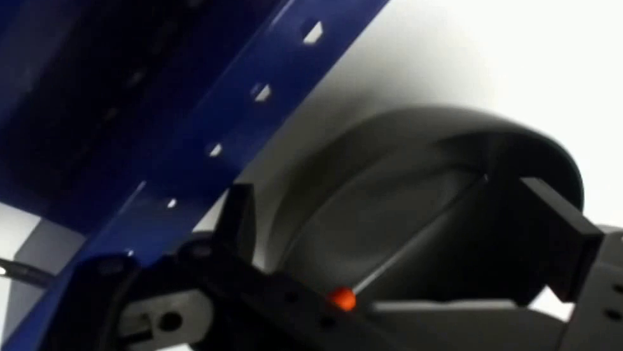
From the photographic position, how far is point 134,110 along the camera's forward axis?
0.562 ft

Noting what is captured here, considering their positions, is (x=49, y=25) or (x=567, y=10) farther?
(x=567, y=10)

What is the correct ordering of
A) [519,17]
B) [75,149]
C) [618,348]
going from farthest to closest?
[519,17]
[75,149]
[618,348]

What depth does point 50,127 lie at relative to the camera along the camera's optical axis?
6.96 inches

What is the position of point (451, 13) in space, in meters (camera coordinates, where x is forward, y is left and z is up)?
(0.230, -0.068, 0.079)

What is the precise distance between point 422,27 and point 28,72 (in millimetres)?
169

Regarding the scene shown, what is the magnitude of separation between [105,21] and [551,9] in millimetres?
220

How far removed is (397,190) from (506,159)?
0.06 metres

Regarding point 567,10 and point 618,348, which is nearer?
point 618,348

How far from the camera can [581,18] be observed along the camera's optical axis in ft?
0.86

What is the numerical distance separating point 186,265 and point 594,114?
0.31 metres

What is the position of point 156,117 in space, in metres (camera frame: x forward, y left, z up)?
(0.151, 0.050, 0.019)

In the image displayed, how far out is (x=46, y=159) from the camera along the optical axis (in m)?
0.18

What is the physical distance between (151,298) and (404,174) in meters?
0.18

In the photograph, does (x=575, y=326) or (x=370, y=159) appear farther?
(x=370, y=159)

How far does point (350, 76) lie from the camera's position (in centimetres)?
22.6

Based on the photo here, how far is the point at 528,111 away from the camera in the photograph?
0.29 metres

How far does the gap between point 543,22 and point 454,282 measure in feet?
0.51

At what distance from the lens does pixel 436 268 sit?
291mm

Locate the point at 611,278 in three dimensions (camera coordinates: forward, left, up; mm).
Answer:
(93, -60, -21)

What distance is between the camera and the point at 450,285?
0.29 m

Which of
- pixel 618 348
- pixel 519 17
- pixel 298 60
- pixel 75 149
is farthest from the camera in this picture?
pixel 519 17

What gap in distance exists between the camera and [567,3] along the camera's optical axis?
0.25 metres
